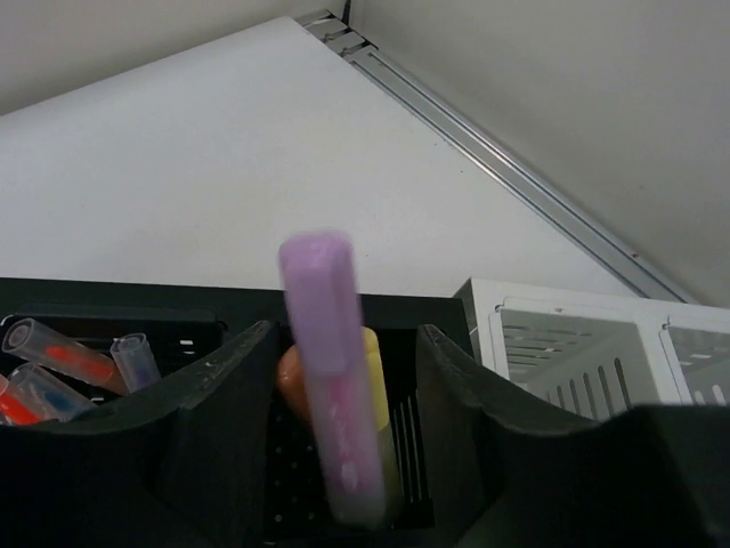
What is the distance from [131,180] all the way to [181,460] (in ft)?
1.065

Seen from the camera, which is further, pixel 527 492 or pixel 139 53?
pixel 139 53

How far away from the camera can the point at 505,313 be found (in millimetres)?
208

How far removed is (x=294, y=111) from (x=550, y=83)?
0.894 feet

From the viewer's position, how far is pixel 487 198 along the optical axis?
1.394 feet

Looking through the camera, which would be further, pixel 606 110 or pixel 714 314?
pixel 606 110

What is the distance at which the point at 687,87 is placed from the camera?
0.395 metres

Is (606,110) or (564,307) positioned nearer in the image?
(564,307)

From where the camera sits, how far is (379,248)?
0.367 m

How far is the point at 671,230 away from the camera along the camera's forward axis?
0.477m

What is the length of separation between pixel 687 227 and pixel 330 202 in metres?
0.381

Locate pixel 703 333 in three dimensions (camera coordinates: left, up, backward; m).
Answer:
(-0.178, -0.028, -0.229)

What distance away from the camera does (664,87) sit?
1.332 ft

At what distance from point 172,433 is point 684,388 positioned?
0.738ft

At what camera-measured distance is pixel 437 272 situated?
368mm

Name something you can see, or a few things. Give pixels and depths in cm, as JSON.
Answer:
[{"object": "black organizer", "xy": [138, 299], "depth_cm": 16.8}]

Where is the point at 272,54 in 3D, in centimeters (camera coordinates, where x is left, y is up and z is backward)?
(9.1, 23.3, -45.6)

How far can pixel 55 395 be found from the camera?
0.159 metres
